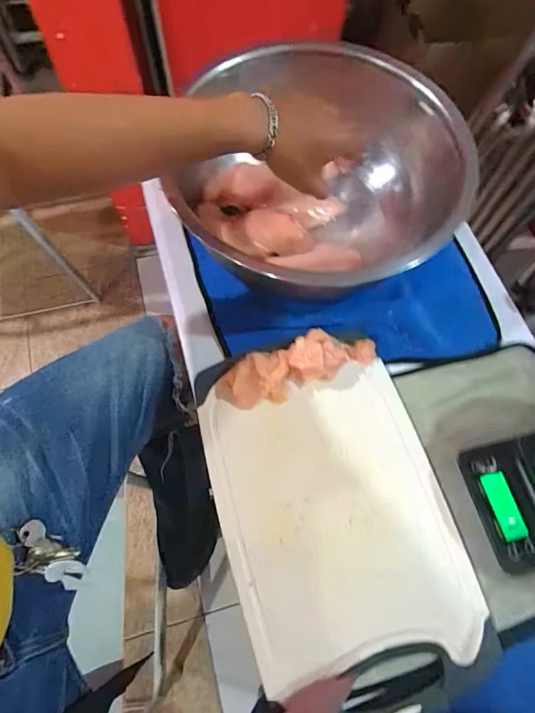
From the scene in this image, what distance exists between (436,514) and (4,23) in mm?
2231

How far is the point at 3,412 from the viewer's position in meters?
0.45

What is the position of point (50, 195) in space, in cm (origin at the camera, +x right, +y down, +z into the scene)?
(-19.0, -14.1, 36.0)

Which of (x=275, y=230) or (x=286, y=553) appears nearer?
(x=286, y=553)

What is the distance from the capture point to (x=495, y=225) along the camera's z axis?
2.624ft

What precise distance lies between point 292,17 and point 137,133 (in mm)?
384

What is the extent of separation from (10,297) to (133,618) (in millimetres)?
843

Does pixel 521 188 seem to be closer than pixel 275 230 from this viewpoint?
No

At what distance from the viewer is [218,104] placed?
351 millimetres

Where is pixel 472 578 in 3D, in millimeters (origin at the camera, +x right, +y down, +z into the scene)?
(207, 224, 414)

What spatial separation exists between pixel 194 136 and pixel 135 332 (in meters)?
0.28

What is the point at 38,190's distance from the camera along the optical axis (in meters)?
0.35

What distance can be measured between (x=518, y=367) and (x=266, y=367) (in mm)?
316

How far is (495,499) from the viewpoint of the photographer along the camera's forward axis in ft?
1.45

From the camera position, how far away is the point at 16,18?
5.231 ft

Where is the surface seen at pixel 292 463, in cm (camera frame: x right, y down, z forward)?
(2.8, 12.1, 46.1)

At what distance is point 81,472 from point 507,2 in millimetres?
1693

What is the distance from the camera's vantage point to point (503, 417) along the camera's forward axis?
483 millimetres

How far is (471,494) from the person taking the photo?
1.470 feet

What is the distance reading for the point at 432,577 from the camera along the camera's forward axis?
41.0cm

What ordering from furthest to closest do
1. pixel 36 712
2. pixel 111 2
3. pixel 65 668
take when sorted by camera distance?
pixel 111 2
pixel 65 668
pixel 36 712

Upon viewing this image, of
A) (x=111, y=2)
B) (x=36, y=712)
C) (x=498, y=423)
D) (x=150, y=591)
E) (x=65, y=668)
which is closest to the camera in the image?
(x=36, y=712)

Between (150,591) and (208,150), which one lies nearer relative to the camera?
(208,150)
